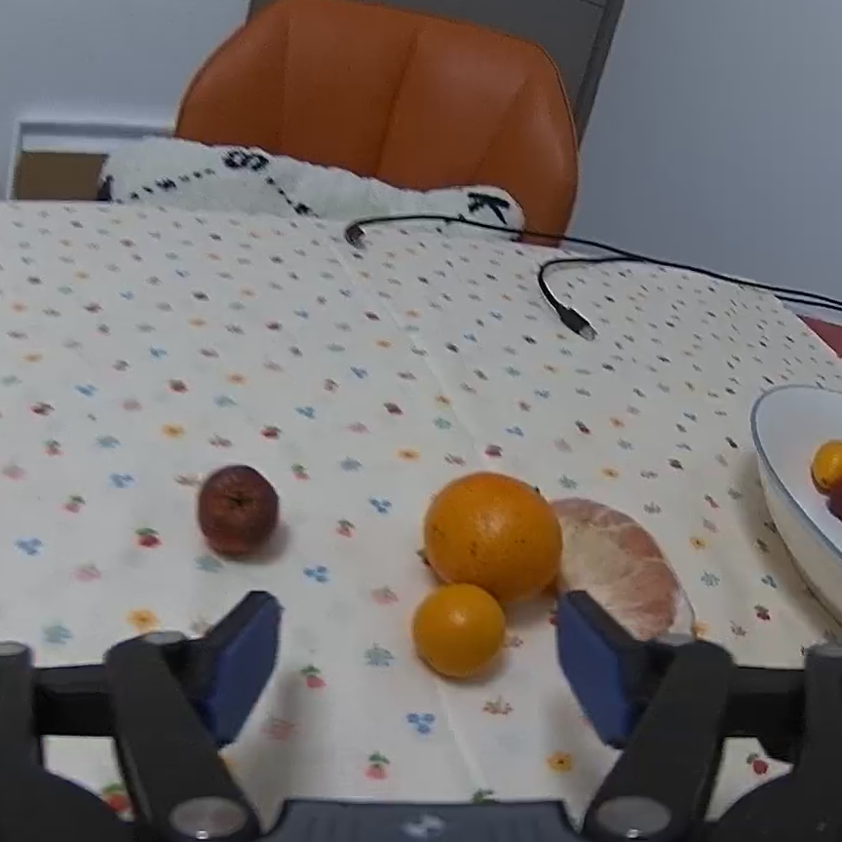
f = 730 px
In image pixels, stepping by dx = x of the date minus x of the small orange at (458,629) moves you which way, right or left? Left.
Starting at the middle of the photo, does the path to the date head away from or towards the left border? Towards.
